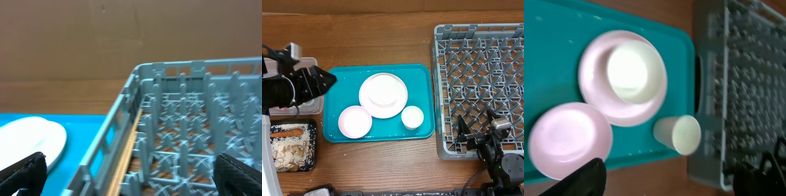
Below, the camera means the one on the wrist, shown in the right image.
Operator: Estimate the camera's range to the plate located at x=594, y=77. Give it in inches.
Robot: 15.1 inches
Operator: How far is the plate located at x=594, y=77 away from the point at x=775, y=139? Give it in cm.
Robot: 65.5 centimeters
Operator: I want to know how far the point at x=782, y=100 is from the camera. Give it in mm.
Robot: 710 millimeters
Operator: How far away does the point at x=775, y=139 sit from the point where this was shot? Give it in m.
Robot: 0.702 meters
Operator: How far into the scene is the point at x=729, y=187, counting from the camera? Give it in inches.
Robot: 18.5 inches
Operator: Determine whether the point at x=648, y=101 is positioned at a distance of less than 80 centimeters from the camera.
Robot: yep
